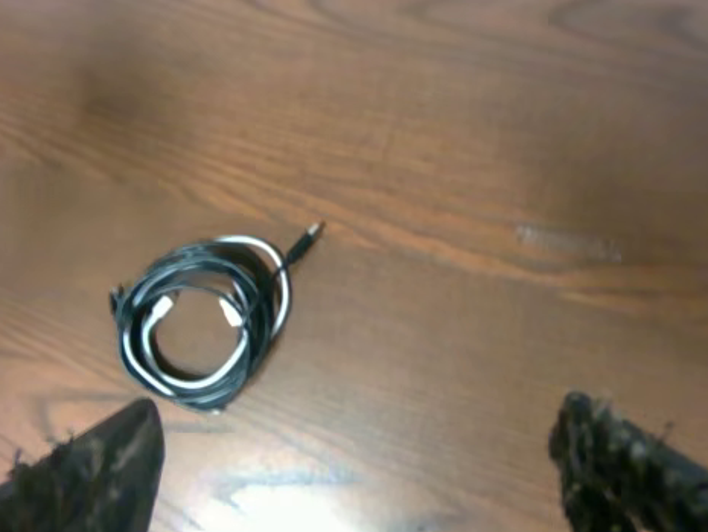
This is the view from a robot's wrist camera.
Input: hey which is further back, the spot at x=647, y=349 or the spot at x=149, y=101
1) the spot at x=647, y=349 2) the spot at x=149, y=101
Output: 2
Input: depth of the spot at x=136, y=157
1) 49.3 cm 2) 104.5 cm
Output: 1
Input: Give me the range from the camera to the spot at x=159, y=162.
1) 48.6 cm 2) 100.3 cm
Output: 1
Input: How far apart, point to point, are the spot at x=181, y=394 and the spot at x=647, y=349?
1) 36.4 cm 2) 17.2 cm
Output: 1
